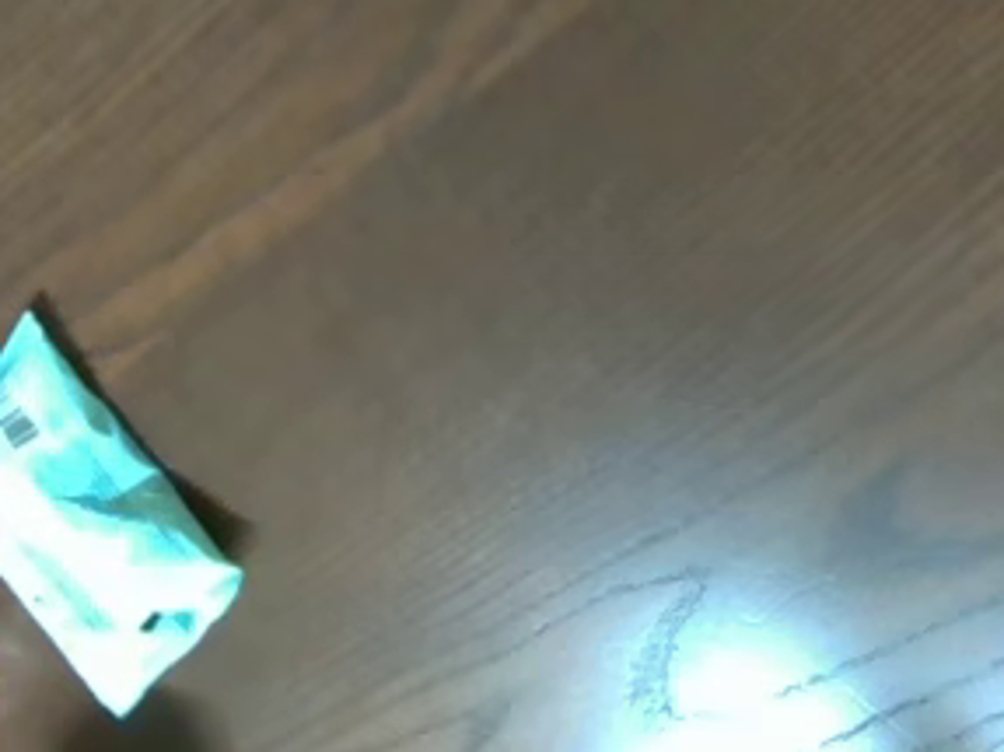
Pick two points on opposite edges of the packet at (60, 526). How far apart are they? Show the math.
True span ~ 7.1 cm
Endpoints: (2, 573), (147, 458)
Span in pixels = sqrt((147 - 2)**2 + (573 - 458)**2) = 185 px
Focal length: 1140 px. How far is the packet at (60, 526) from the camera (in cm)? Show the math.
Depth = focal length * true span / span in pixels = 1140 * 7.1 / 185 = 43.8 cm
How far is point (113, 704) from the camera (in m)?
0.425
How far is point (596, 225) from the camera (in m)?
0.379
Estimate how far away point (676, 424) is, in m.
0.382
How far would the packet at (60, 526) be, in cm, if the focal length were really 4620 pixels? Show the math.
Depth = focal length * true span / span in pixels = 4620 * 7.1 / 185 = 177.3 cm
